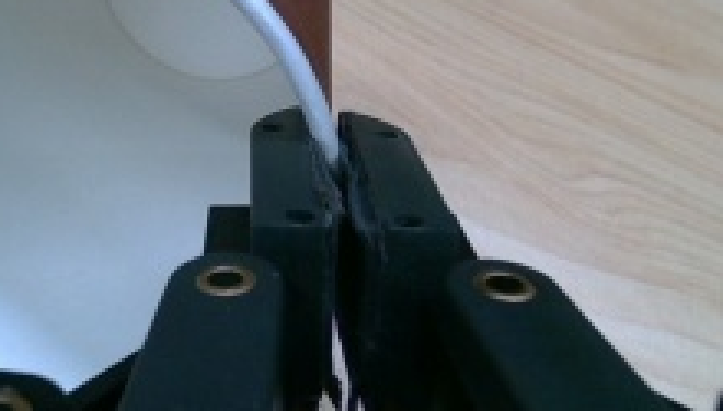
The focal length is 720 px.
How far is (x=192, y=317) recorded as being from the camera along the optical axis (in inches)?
2.61

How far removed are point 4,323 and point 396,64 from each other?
18.4 cm

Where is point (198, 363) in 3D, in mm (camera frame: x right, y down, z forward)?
(-14, 13, 61)

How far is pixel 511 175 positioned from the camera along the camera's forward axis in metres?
0.27

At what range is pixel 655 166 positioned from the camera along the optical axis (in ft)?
0.93

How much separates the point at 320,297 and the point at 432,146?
193mm

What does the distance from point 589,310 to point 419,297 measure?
18.6cm

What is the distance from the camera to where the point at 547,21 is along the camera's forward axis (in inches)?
12.17

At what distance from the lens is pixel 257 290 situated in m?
0.07

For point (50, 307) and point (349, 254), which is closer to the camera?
point (349, 254)

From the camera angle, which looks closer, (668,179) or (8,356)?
(8,356)

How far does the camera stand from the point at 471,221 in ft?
0.85

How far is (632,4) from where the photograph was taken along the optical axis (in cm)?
32.3

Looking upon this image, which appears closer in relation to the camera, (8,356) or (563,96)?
(8,356)

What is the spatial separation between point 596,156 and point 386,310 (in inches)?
8.66

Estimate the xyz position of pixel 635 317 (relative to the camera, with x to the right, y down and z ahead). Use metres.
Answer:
(0.089, 0.036, 0.254)

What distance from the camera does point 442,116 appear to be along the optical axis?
0.28 meters

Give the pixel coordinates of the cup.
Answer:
(47, 100)
